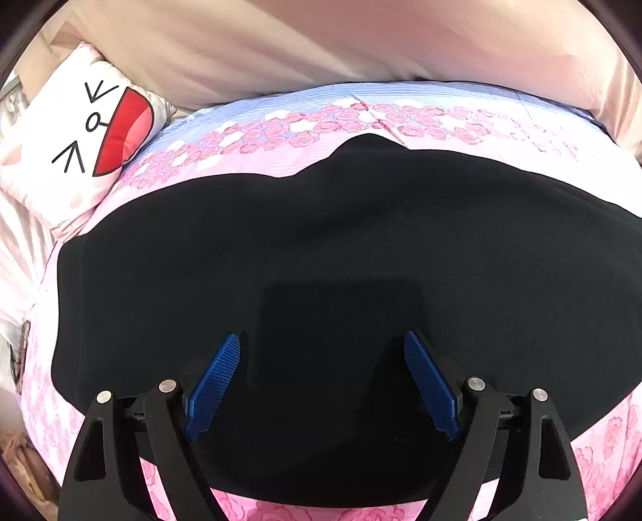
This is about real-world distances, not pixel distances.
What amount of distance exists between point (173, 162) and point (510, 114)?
53.1 centimetres

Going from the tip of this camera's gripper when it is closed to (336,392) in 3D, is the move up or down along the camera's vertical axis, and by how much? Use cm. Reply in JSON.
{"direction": "down", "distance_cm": 2.4}

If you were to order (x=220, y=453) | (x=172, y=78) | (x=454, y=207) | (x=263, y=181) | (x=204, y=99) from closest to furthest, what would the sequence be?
(x=220, y=453), (x=454, y=207), (x=263, y=181), (x=172, y=78), (x=204, y=99)

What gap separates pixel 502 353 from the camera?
100 millimetres

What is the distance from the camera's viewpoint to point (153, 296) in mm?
140

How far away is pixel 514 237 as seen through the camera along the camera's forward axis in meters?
0.127

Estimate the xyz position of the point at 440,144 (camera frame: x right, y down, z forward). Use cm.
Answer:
(12.3, -12.8, 21.6)

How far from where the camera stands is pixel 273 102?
34.4 centimetres

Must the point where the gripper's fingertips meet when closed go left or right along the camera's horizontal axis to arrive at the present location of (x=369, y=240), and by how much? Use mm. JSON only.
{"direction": "right", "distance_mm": 27}

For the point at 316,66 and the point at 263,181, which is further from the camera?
the point at 316,66

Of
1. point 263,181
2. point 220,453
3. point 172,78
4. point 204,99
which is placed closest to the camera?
point 220,453

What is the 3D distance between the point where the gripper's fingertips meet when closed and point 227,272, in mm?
67

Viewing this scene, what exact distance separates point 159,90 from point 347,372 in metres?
0.579

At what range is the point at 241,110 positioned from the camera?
13.86 inches

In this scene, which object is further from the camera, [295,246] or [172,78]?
[172,78]

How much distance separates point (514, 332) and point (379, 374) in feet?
0.260

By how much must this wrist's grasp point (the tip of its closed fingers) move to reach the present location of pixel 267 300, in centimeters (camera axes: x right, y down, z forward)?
(-3.0, -1.7, 0.1)

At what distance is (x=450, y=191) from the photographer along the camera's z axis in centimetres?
14.6

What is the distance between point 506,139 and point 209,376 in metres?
0.364

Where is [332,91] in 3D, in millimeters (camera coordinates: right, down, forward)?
(14, -283, 326)

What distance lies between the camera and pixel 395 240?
0.452 feet

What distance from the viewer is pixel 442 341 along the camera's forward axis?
110mm

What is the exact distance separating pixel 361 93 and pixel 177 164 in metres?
0.294

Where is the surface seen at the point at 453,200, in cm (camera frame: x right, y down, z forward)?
(8.6, -4.5, 14.4)

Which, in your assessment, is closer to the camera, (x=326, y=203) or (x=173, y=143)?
(x=326, y=203)

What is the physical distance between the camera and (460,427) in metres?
0.056

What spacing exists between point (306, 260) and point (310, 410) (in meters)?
0.080
